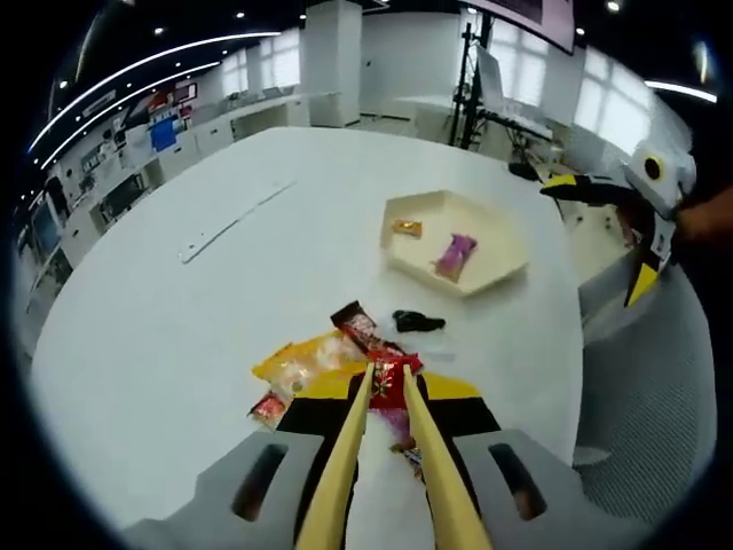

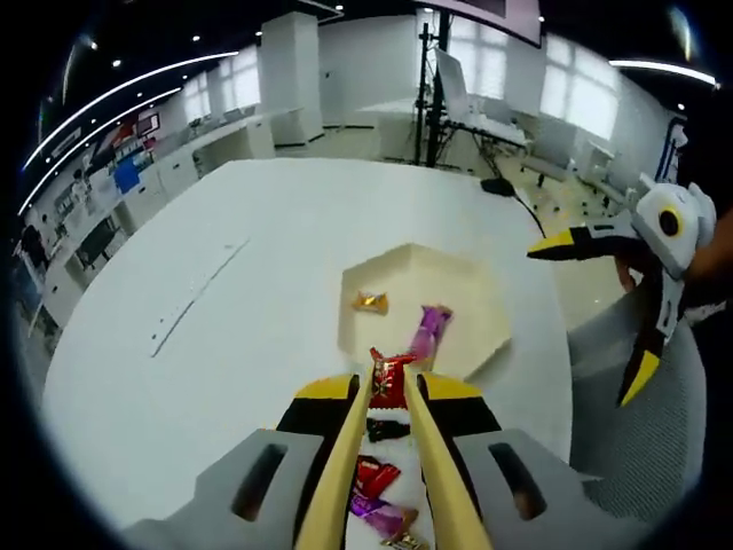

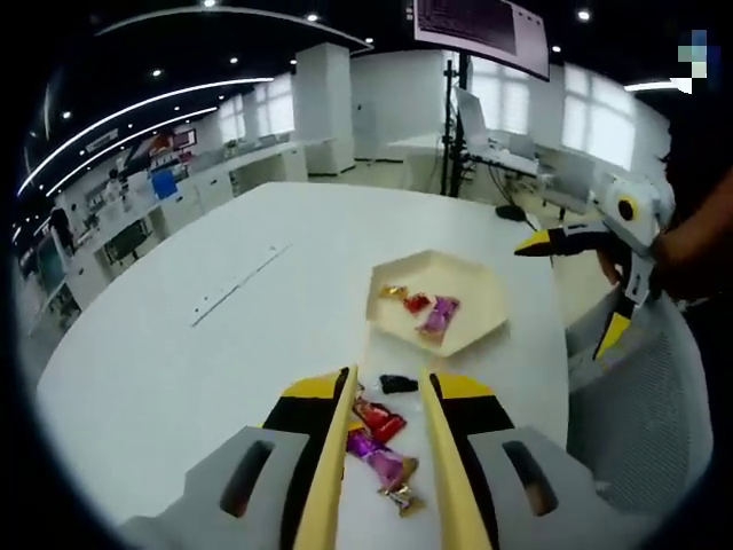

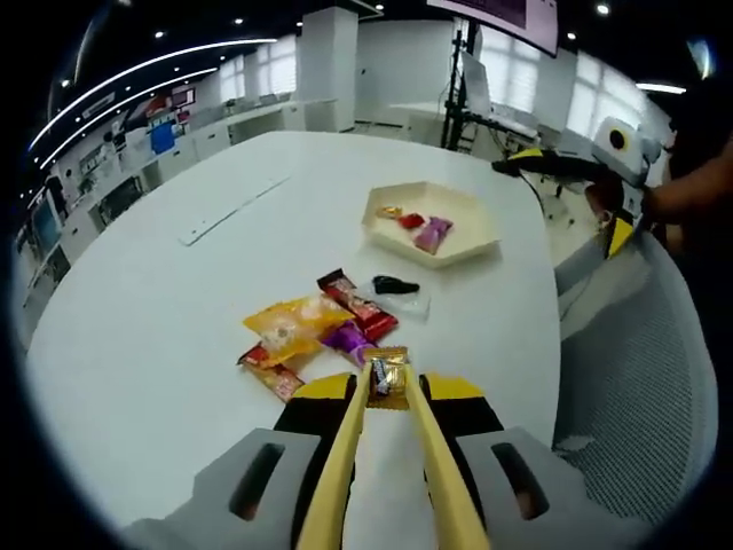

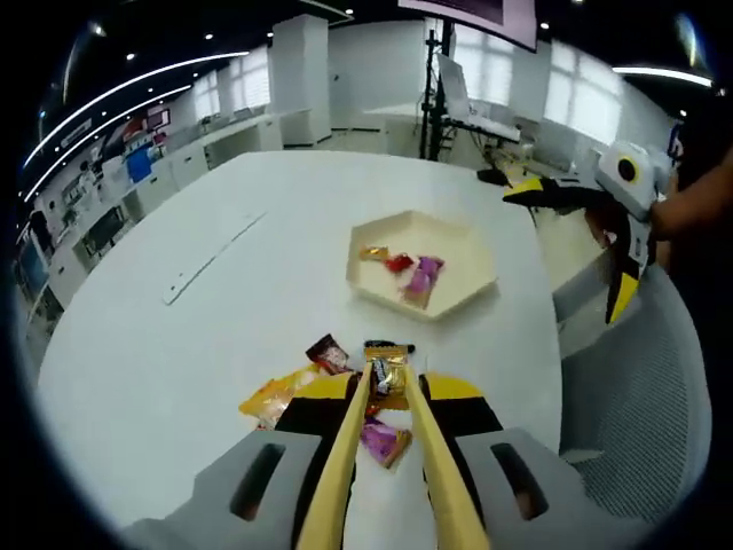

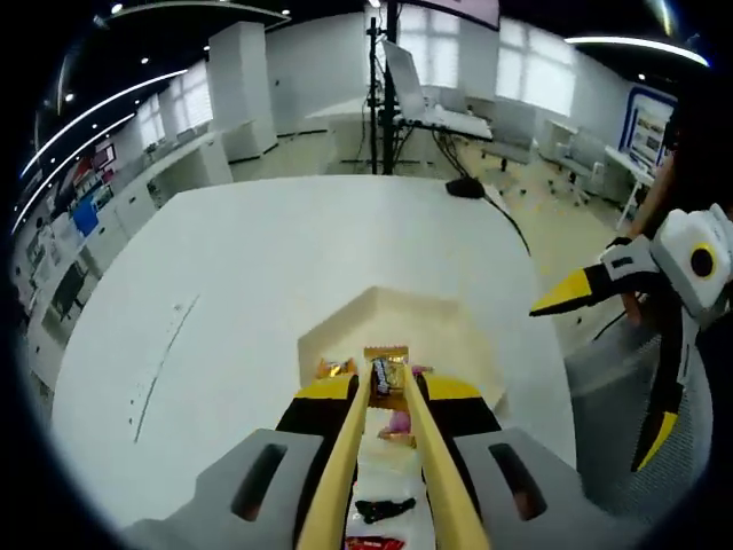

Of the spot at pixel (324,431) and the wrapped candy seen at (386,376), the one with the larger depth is the wrapped candy seen at (386,376).
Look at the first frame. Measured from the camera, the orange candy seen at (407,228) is 13.5 inches away.
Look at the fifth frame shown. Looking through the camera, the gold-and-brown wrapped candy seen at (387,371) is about 5.2 inches away.
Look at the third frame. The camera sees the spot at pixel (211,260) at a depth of 19.6 inches.
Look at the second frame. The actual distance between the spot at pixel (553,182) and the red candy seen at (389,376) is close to 144.5 inches.
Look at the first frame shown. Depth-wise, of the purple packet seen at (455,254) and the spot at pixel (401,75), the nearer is the purple packet seen at (455,254).
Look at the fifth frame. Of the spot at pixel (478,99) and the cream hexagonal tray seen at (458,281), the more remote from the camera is the spot at pixel (478,99).
